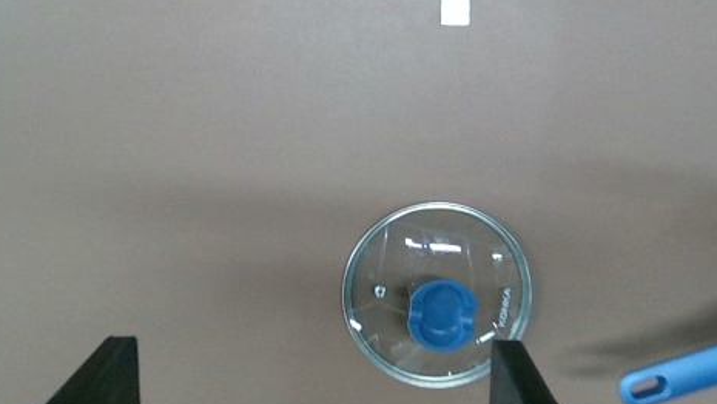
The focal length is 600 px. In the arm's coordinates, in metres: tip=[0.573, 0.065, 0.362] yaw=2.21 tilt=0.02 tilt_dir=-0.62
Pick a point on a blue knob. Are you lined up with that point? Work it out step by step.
Blue knob: pixel (444, 304)
Going straight down, the gripper lands at: (352, 155)
Gap right in the picture ≈ 0.075 m
Gap up in the picture ≈ -0.118 m
Picture right, in the arm's axes = (cos(yaw), sin(yaw)) = (cos(2.21), sin(2.21)) = (-0.597, 0.803)
Picture up, in the arm's axes = (-sin(yaw), cos(yaw)) = (-0.803, -0.597)
Move = gap right × picture right + gap up × picture up = 0.075 × (-0.597, 0.803) + (-0.118) × (-0.803, -0.597) = (0.050, 0.131) m
New position = tip + move = (0.573, 0.065) + (0.050, 0.131) = (0.623, 0.196) m
Distance to move = √(0.050² + 0.131²) = 0.140 m
Lined up (within 0.02 m)? 0.140 ≥ 0.02, so no
